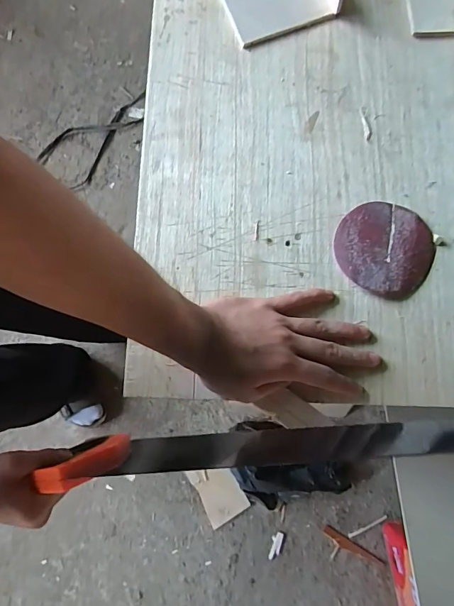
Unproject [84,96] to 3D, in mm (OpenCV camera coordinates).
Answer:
(-475, -685, 1336)

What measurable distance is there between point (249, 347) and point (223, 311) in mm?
46

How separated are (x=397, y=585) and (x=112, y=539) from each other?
2.326ft

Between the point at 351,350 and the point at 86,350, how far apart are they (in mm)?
921

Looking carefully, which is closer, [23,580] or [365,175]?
[365,175]

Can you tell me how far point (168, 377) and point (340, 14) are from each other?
17.66 inches

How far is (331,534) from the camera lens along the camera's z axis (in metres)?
1.037

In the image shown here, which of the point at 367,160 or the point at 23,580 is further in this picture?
the point at 23,580

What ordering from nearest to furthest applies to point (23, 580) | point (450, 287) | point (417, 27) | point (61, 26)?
point (450, 287) → point (417, 27) → point (23, 580) → point (61, 26)

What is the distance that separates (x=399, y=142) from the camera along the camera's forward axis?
425mm

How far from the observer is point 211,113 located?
0.436m

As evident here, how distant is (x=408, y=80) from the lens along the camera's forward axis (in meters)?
0.442

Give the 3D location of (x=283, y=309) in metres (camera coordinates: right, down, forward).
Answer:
(0.052, 0.006, 0.374)

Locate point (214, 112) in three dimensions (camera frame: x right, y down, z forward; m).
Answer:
(-0.013, -0.207, 0.436)

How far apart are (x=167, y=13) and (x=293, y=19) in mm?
143

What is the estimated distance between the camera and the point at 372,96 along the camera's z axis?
17.19 inches

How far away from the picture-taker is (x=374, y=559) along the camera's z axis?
39.97 inches

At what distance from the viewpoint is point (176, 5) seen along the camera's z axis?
0.462m

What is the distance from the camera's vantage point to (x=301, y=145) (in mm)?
428

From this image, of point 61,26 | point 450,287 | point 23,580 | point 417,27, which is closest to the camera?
point 450,287

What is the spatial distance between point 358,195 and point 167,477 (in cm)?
92.5

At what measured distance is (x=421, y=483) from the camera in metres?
0.963

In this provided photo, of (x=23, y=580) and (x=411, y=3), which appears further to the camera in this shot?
(x=23, y=580)
